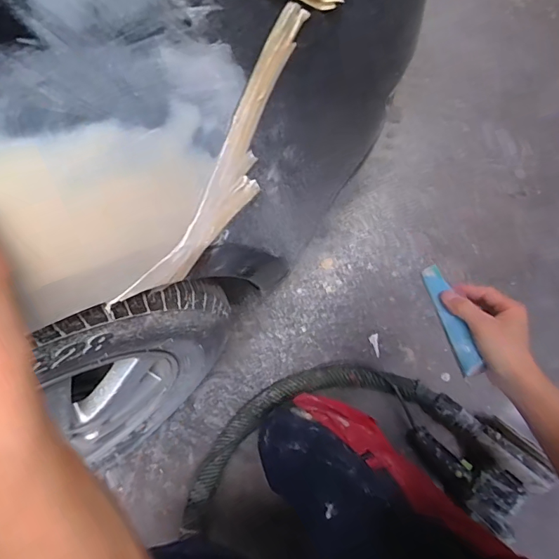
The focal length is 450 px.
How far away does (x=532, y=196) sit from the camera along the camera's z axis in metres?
1.024

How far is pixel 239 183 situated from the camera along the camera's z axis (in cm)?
39.5

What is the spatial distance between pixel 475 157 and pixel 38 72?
3.438 ft

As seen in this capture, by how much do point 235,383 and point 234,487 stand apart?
0.636 feet

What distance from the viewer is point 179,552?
58.1cm

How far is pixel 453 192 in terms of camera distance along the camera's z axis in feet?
3.403

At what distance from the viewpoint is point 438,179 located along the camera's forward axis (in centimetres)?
105.3

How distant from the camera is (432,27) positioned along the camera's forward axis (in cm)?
111.7

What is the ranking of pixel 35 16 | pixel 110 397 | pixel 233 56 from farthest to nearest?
1. pixel 110 397
2. pixel 233 56
3. pixel 35 16

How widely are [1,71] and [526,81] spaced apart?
1.216m

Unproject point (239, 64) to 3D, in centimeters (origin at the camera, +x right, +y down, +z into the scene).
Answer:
(-2.9, -15.9, 33.2)

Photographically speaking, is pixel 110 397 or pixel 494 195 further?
pixel 494 195

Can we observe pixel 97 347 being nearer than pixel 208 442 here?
Yes

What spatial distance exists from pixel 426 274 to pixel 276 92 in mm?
313

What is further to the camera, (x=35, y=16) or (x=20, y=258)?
(x=20, y=258)

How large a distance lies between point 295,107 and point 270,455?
0.522 m

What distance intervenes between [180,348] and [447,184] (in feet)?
2.481

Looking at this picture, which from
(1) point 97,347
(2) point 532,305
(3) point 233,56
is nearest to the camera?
(3) point 233,56

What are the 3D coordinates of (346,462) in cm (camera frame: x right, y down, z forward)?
(9.5, 26.0, 62.8)

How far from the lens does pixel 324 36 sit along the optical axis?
0.394 m

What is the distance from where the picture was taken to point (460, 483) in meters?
0.791

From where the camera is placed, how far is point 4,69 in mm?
221

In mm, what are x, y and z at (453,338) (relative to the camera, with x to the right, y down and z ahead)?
(210, 71, 538)
